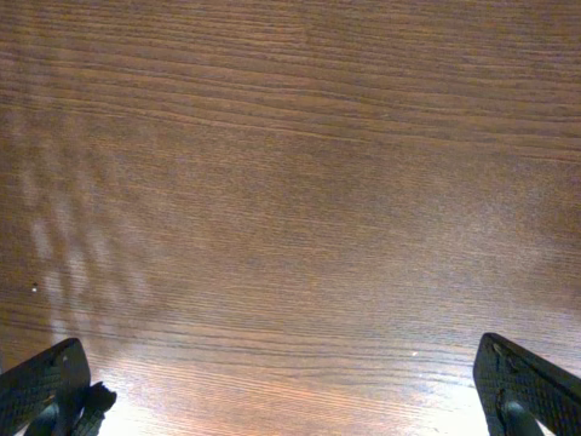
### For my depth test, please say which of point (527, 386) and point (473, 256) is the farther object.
The more distant is point (473, 256).

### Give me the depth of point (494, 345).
It's about 88 millimetres away.

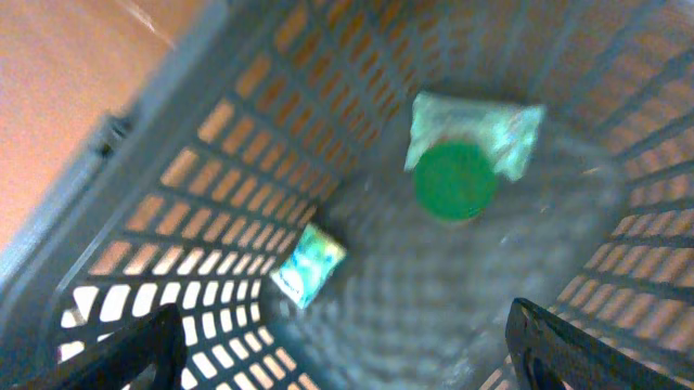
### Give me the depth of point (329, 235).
It's about 400 millimetres away.

